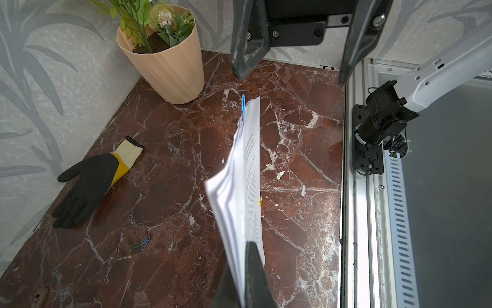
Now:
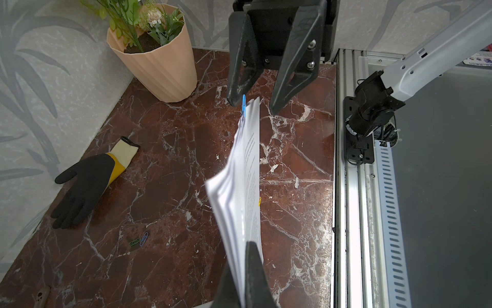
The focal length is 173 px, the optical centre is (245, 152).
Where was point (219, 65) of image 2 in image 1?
[226, 68]
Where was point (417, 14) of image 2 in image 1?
[430, 24]
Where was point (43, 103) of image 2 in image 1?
[49, 100]
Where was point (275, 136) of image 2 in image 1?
[282, 142]
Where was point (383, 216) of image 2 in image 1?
[392, 230]
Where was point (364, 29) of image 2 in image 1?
hidden
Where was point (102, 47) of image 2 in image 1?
[110, 46]
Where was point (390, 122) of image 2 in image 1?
[400, 133]
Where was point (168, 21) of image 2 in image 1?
[178, 23]
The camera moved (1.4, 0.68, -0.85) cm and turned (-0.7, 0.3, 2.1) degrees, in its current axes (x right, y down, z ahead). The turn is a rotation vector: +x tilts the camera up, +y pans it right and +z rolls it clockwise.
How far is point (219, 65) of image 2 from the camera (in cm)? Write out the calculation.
Match in image 1: (226, 68)
Lens distortion: small, but non-square pixels can throw off triangulation
Depth by eye ≈ 63.4 cm
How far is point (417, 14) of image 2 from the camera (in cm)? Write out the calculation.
Match in image 1: (430, 24)
Lens distortion: small, but non-square pixels can throw off triangulation
Depth by eye ≈ 49.9 cm
